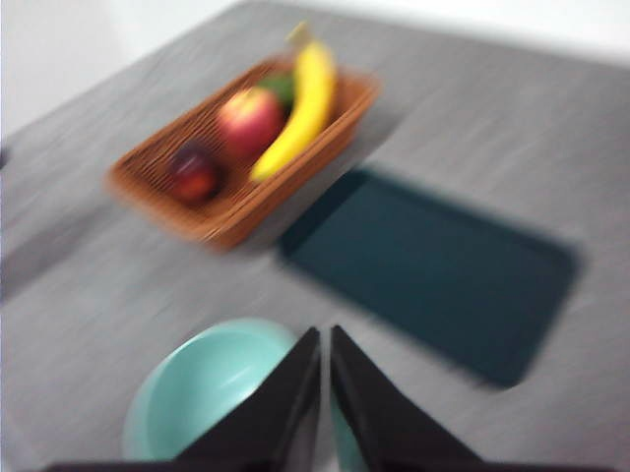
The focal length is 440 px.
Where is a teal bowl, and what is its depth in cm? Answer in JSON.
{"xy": [198, 394], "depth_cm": 36.4}
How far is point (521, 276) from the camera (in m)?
0.406
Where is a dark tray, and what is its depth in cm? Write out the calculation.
Position in the image: (433, 266)
Edge pixels: (324, 194), (548, 329)
Apparent size = √((548 − 324)² + (329 − 194)²) = 262 px
Actual size ≈ 26.3 cm
Distance = focal length × actual size ÷ apparent size = 440 × 26.3 ÷ 262 = 44.2 cm
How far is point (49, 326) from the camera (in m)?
0.439
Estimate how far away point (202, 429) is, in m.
0.353
